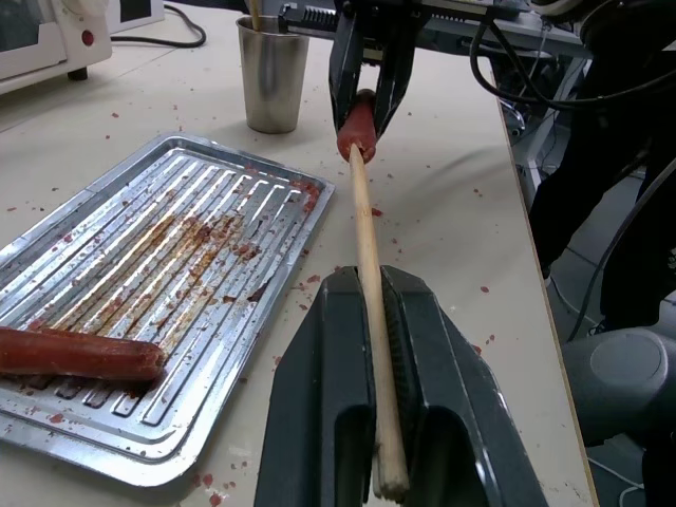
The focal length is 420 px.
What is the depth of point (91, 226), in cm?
24.1
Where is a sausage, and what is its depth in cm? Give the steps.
Pixel: (357, 131)
Edges: (342, 126), (373, 126)
Apparent size = 373 - 342 = 31 px
Real size: about 1.3 cm
Distance = focal length * real size / apparent size = 420 * 1.3 / 31 = 17.6 cm
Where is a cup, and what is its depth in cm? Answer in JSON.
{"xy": [273, 55], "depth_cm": 33.0}
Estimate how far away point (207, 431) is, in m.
0.158
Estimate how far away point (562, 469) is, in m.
0.172
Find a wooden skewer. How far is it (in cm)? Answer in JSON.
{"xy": [393, 475], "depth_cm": 6.2}
